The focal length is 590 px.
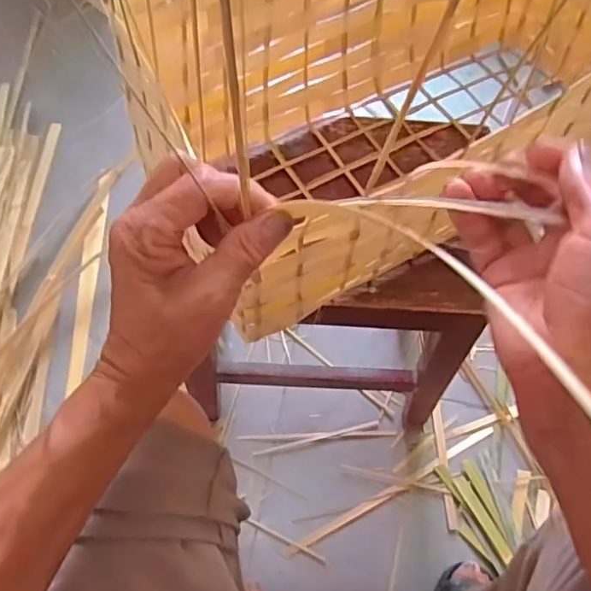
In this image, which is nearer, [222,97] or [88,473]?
[88,473]

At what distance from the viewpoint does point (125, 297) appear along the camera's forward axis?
31.7 centimetres

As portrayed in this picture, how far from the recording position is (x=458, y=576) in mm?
697

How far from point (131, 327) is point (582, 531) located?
239mm

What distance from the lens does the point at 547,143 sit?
0.304 metres

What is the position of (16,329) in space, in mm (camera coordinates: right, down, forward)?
(-415, 54, 901)

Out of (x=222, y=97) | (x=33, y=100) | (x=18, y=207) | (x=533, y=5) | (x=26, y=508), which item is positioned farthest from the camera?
(x=33, y=100)

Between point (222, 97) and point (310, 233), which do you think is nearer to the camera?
point (310, 233)

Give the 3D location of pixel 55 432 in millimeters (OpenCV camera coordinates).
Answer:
(-121, 70, 300)

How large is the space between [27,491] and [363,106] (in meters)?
0.477

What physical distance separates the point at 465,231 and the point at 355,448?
545 mm

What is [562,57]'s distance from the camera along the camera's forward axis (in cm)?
61.3

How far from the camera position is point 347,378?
0.683 metres

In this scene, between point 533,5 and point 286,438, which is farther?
point 286,438

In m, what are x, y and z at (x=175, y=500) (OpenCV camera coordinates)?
(-0.076, 0.132, 0.372)

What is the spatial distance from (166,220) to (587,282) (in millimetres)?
202

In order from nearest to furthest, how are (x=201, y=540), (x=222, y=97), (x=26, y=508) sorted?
(x=26, y=508) < (x=201, y=540) < (x=222, y=97)

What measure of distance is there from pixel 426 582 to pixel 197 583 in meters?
0.479

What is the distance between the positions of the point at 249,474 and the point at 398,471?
207 millimetres

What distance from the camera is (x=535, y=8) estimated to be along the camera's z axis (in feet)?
2.033

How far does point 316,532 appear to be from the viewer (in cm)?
76.5

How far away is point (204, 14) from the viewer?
45.4 centimetres

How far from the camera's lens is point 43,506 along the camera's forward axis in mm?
288
